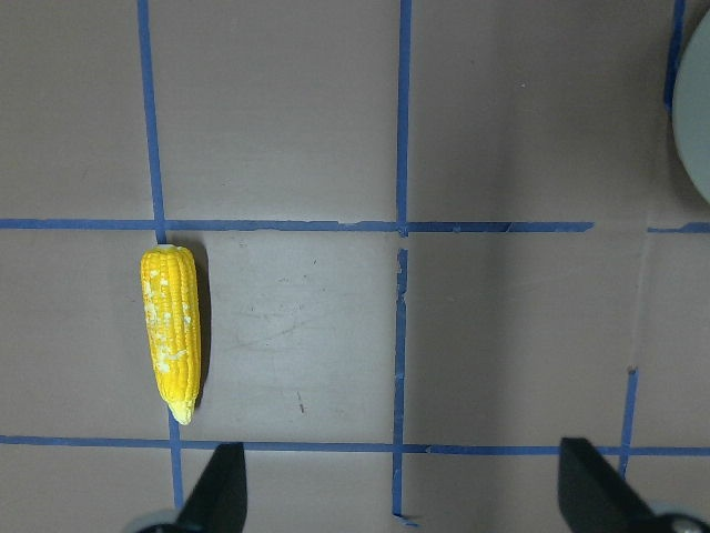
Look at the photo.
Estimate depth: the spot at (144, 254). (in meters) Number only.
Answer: 0.468
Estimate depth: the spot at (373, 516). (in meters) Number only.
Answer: 0.563
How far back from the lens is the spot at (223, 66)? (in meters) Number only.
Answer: 0.469
